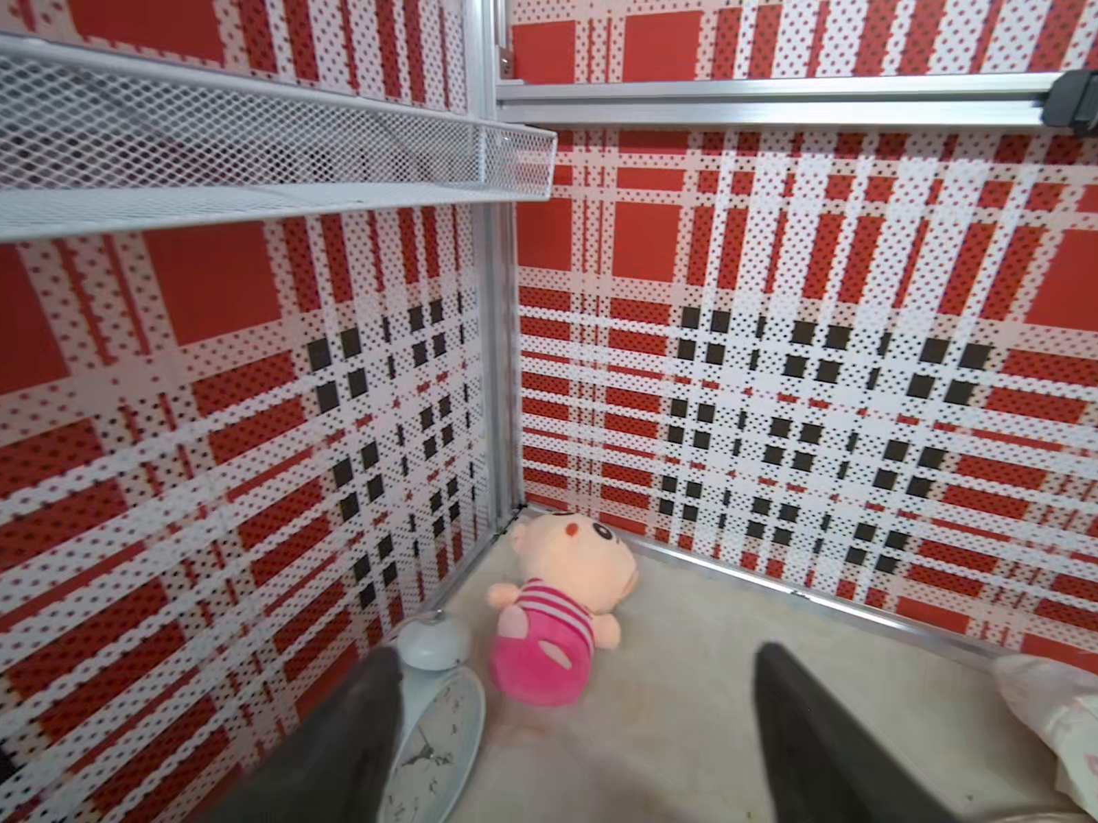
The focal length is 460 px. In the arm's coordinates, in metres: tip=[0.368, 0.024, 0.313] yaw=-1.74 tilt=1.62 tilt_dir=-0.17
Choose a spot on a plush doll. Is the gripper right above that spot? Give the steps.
Plush doll: pixel (550, 628)
Where the gripper would land: below the image
Error right in the image ≈ -0.008 m
Error up in the image ≈ 0.215 m
Image right, in the arm's axes = (cos(yaw), sin(yaw)) = (cos(-1.74), sin(-1.74)) = (-0.168, -0.986)
Image up, in the arm's axes = (-sin(yaw), cos(yaw)) = (0.986, -0.168)
Move = error right × image right + error up × image up = -0.008 × (-0.168, -0.986) + 0.215 × (0.986, -0.168) = (0.213, -0.028) m
Goal = tip + move = (0.368, 0.024) + (0.213, -0.028) = (0.581, -0.004) m
Distance to move = √(0.213² + (-0.028)²) = 0.215 m
Lined up (within 0.02 m)? 0.215 ≥ 0.02, so no
